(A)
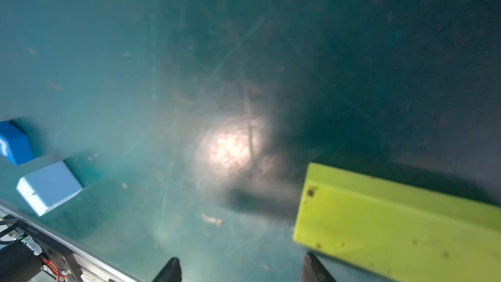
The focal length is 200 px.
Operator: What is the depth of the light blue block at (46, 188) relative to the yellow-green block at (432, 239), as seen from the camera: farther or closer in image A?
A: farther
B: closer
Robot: A
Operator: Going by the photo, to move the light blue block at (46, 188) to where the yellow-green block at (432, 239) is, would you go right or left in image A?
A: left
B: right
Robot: B
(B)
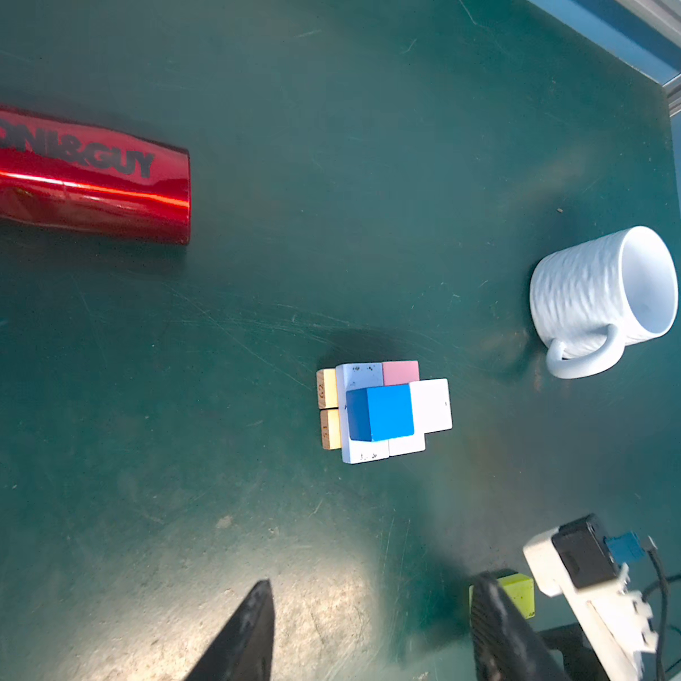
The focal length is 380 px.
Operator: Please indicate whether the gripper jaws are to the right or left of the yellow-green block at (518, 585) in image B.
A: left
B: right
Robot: A
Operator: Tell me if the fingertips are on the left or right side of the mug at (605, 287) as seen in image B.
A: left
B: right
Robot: A
